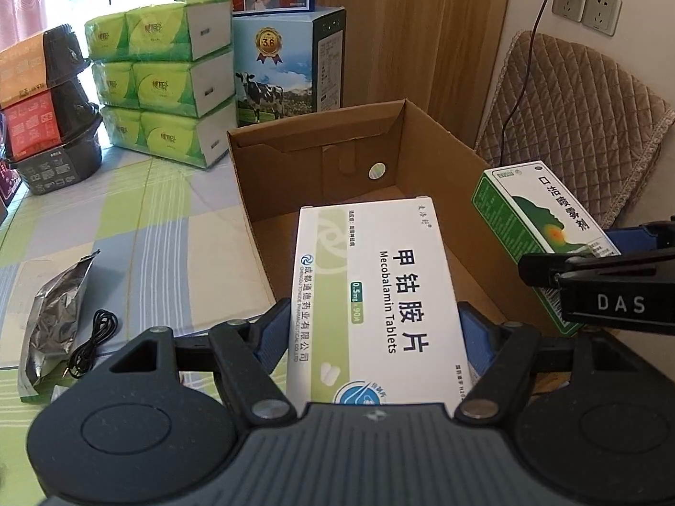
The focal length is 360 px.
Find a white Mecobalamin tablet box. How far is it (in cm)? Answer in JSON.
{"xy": [376, 333], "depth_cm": 13.3}
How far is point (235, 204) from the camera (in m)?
0.444
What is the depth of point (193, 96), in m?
0.409
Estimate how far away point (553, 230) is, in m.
0.191
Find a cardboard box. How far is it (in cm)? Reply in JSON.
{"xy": [288, 59], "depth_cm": 47.2}
